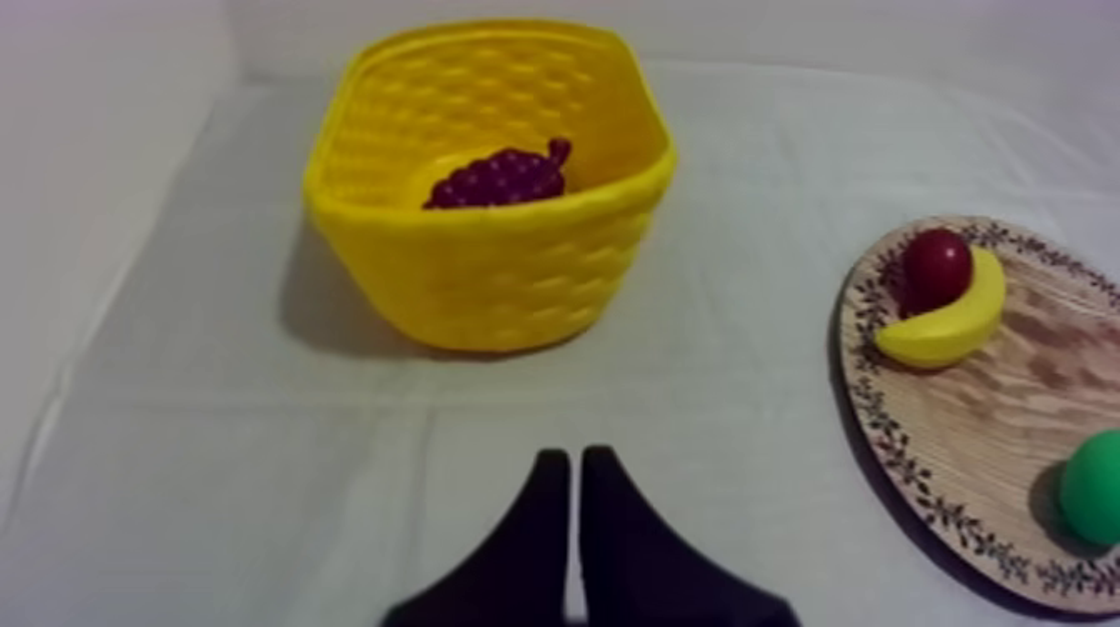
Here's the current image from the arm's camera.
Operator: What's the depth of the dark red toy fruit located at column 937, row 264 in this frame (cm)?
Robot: 35.9 centimetres.
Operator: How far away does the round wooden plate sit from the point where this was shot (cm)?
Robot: Its depth is about 31.8 centimetres.
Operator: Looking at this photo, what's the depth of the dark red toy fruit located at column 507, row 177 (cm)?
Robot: The dark red toy fruit located at column 507, row 177 sits about 40.0 centimetres away.
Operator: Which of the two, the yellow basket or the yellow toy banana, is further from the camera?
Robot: The yellow basket is more distant.
